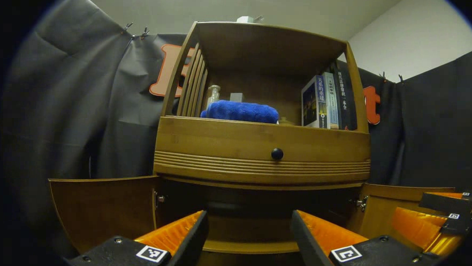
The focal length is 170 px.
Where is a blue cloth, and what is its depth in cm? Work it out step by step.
Location: (226, 110)
Edges: (209, 108), (278, 114)
Size in pixels = √((278 - 209)² + (114 - 108)²) = 69 px
Real size ≈ 16.6 cm
Depth = focal length × real size / size in pixels = 170 × 16.6 / 69 = 40.9 cm
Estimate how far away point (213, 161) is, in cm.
33.1
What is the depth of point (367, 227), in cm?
28.8
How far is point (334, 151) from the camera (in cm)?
35.3
